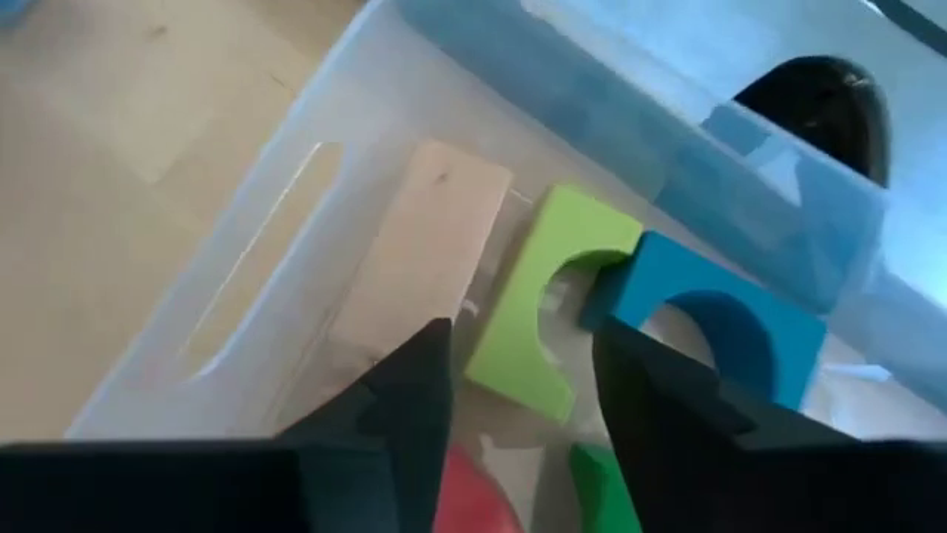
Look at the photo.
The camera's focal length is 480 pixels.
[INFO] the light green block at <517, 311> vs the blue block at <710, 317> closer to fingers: light green block
